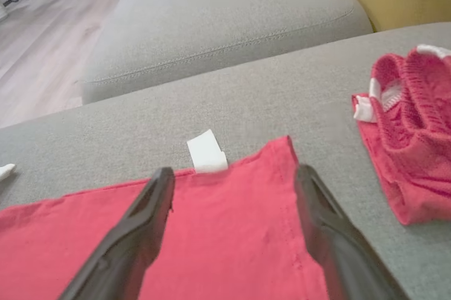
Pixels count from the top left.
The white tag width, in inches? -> roughly 1.0 inches
